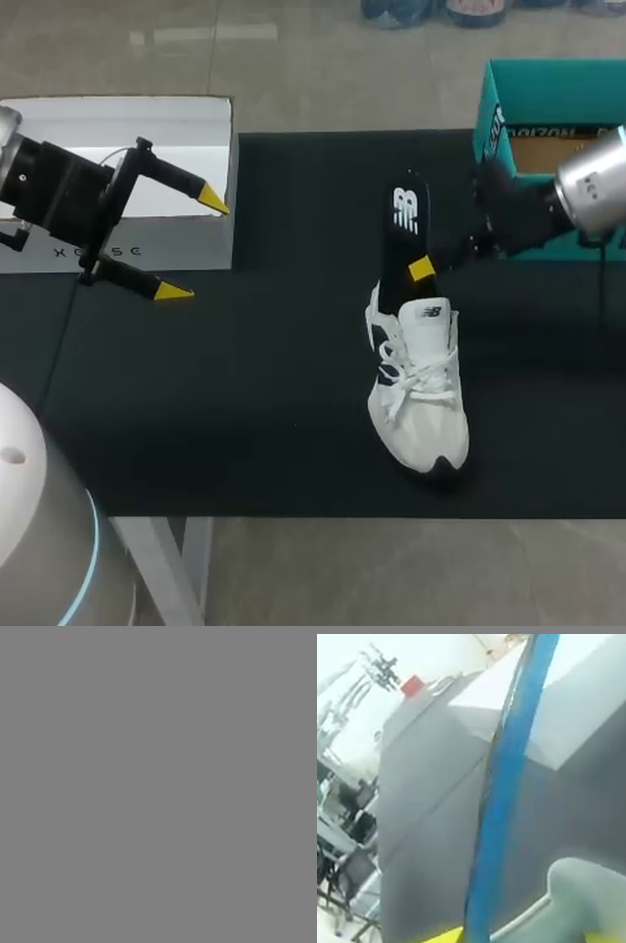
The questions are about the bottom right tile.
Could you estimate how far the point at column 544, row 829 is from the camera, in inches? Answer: From the viewpoint of this photo, the point at column 544, row 829 is 12.5 in away.
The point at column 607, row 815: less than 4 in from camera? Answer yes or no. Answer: no
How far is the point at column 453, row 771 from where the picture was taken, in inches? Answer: The camera sees the point at column 453, row 771 at a depth of 25.1 in.
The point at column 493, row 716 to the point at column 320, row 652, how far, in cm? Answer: The direct distance between the point at column 493, row 716 and the point at column 320, row 652 works out to 443.8 cm.
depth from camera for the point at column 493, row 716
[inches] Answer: Along the camera's viewing axis, the point at column 493, row 716 is 16.9 in out.
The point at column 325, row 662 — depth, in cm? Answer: The point at column 325, row 662 is at a depth of 369.8 cm.
